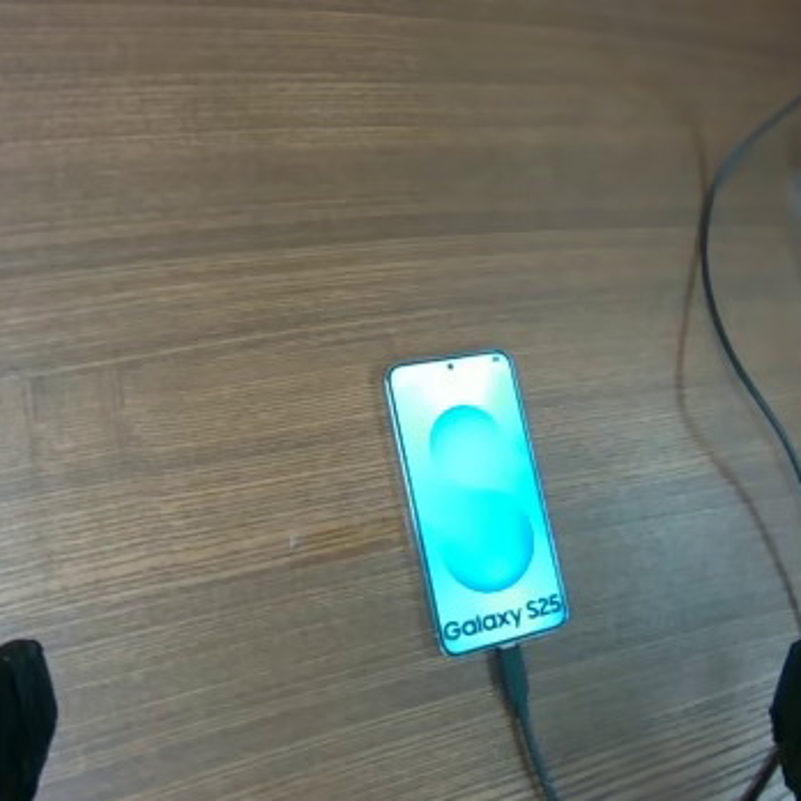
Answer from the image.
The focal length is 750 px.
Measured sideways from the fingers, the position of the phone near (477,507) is 3 cm to the right.
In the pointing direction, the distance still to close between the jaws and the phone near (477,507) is 25 cm.
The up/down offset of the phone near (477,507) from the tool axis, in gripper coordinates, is 14 cm down.
